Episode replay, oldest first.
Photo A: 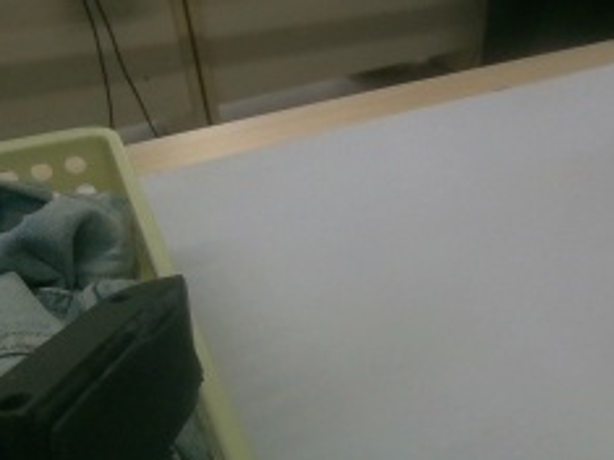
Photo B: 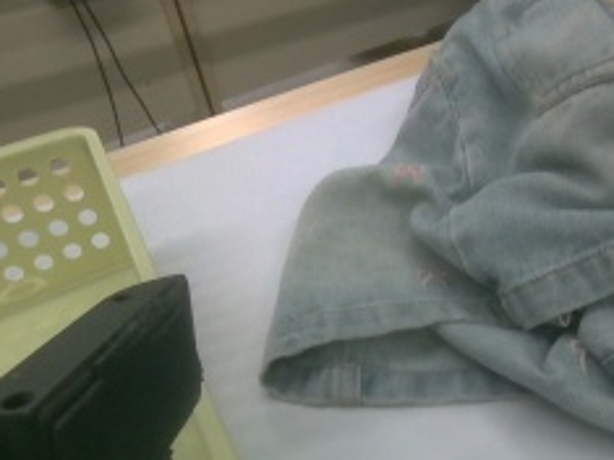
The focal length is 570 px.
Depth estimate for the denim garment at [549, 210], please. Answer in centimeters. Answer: 22.7 cm
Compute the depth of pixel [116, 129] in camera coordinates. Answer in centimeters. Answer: 148.7 cm
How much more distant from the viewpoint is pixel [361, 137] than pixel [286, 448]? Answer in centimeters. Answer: 19.6 cm
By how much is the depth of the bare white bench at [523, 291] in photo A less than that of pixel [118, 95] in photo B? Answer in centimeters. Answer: 116.0 cm
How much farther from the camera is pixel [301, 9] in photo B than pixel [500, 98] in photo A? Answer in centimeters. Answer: 109.6 cm
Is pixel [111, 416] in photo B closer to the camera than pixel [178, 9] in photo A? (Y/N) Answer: Y
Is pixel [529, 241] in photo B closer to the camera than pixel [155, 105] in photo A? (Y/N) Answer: Y
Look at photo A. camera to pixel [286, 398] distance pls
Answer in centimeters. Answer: 25.3 cm
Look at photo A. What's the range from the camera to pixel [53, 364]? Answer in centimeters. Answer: 6.9 cm
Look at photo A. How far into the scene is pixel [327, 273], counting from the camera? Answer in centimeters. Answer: 32.3 cm
